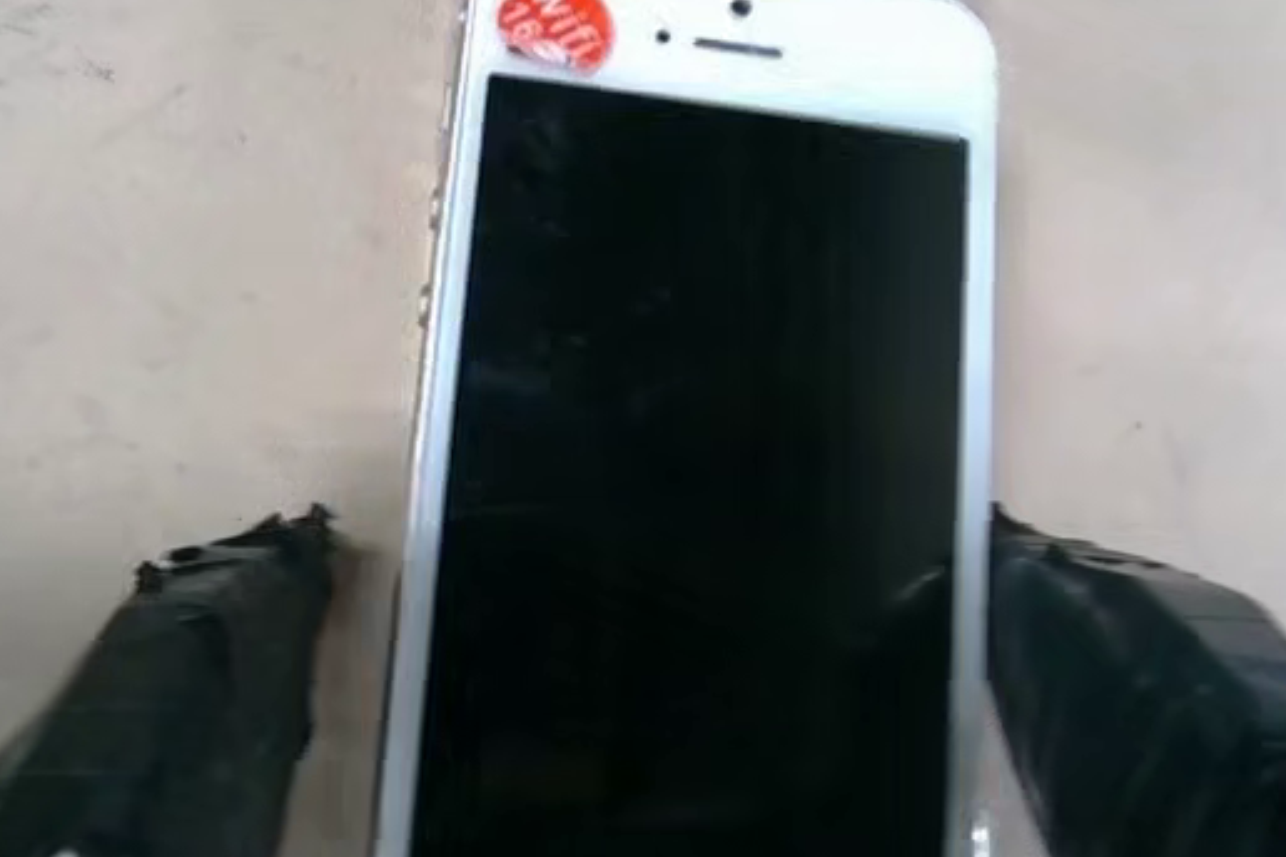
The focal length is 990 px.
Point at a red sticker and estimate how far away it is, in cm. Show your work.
Location: (552, 13)
Opposite edges: (502, 6), (611, 33)
Size in the image = sqrt((611 - 502)**2 + (33 - 6)**2) = 112 px
True size ~ 1.1 cm
Depth = focal length * true size / size in the image = 990 * 1.1 / 112 = 9.7 cm
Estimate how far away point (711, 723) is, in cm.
8.8
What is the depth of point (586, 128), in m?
0.10
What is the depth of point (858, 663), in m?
0.09
